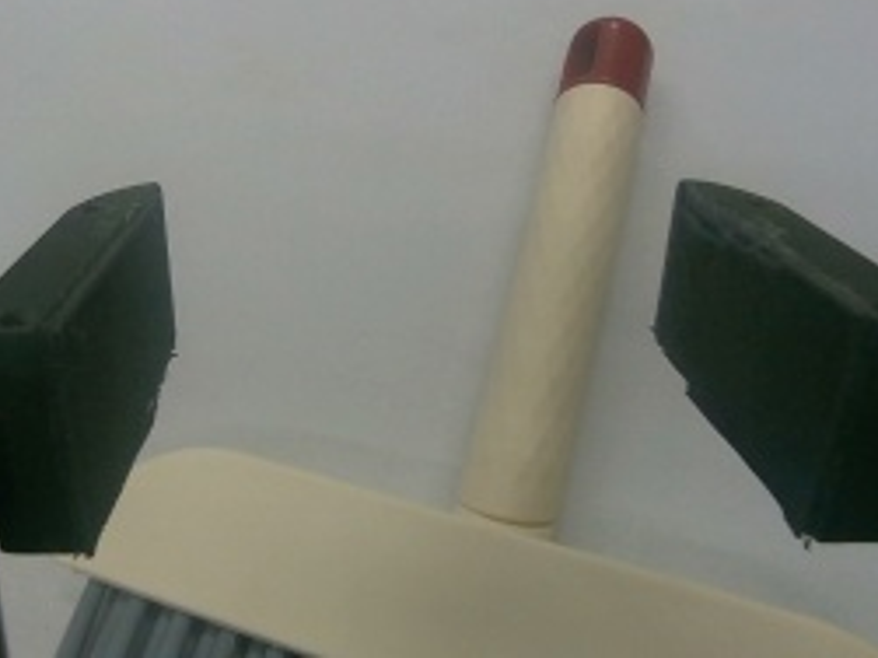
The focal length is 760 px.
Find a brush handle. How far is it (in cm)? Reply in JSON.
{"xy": [515, 474], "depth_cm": 16.3}
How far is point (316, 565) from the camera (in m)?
0.16
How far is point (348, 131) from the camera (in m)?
0.23
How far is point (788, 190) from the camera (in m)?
0.20
